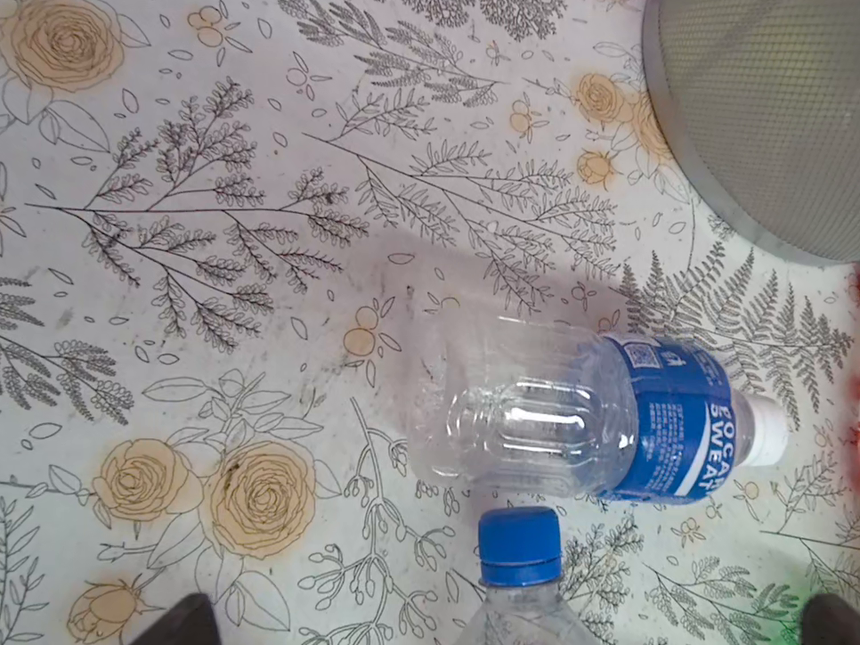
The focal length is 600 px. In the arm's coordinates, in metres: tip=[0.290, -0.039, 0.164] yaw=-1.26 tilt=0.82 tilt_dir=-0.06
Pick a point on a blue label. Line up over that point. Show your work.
Blue label: at (685, 456)
Going straight down, the gripper lands at: (365, 540)
Offset right in the picture ≈ 0.107 m
Offset up in the picture ≈ 0.028 m
Picture right, in the arm's axes = (cos(yaw), sin(yaw)) = (cos(-1.26), sin(-1.26)) = (0.306, -0.952)
Picture up, in the arm's axes = (-sin(yaw), cos(yaw)) = (0.952, 0.306)
Move = offset right × picture right + offset up × picture up = 0.107 × (0.306, -0.952) + 0.028 × (0.952, 0.306) = (0.059, -0.093) m
Goal = tip + move = (0.290, -0.039) + (0.059, -0.093) = (0.349, -0.132) m
Distance to move = √(0.059² + (-0.093)²) = 0.110 m
Lined up to begin with (within 0.02 m)? 0.110 ≥ 0.02, so no
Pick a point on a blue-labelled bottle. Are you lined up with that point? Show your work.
Blue-labelled bottle: at (560, 412)
Going straight down, the gripper lands at: (365, 540)
Offset right in the picture ≈ 0.058 m
Offset up in the picture ≈ 0.042 m
Picture right, in the arm's axes = (cos(yaw), sin(yaw)) = (cos(-1.26), sin(-1.26)) = (0.306, -0.952)
Picture up, in the arm's axes = (-sin(yaw), cos(yaw)) = (0.952, 0.306)
Move = offset right × picture right + offset up × picture up = 0.058 × (0.306, -0.952) + 0.042 × (0.952, 0.306) = (0.058, -0.042) m
Goal = tip + move = (0.290, -0.039) + (0.058, -0.042) = (0.348, -0.081) m
Distance to move = √(0.058² + (-0.042)²) = 0.072 m
Lined up (within 0.02 m)? 0.072 ≥ 0.02, so no
